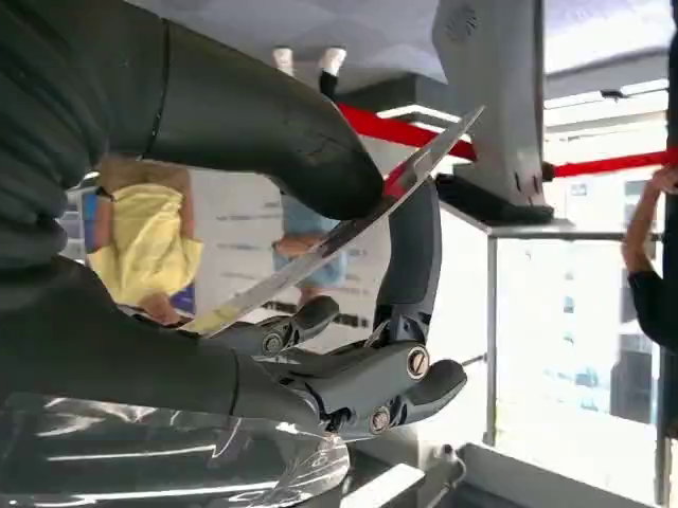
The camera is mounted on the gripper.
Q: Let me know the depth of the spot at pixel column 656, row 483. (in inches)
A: about 117.0 inches
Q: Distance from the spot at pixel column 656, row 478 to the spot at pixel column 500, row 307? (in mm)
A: about 1642 millimetres
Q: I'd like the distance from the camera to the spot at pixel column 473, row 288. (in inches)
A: about 146.4 inches
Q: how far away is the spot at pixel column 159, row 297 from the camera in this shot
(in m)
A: about 2.340 metres
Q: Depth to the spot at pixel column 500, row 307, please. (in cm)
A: about 386.4 centimetres
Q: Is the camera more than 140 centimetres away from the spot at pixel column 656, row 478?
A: yes
